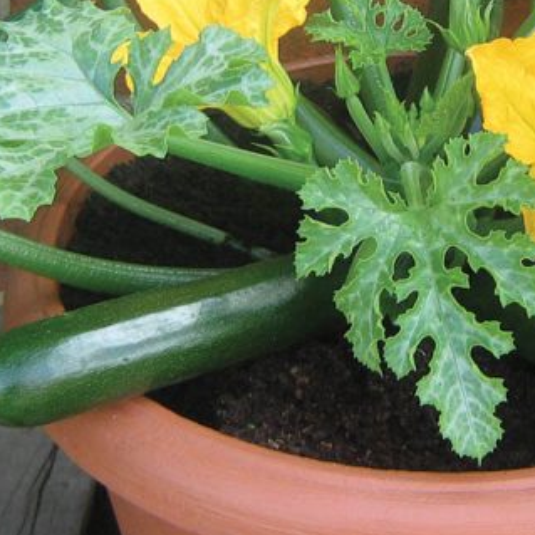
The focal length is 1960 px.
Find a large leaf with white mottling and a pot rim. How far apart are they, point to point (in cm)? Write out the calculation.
Large leaf with white mottling: at (428, 274), depth ≈ 85.9 cm
Pot rim: at (441, 500), depth ≈ 84.8 cm
Offset across the image ≈ 9.7 cm
Depth offset = 85.9 − 84.8 = 1.1 cm
Total distance = √(offset across the image² + depth offset²) = √(9.7² + 1.1²) = 9.8 cm
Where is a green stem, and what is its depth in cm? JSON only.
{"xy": [67, 260], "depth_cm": 94.9}
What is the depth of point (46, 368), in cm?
87.9
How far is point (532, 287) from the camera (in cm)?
85.9
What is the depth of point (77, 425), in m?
0.909
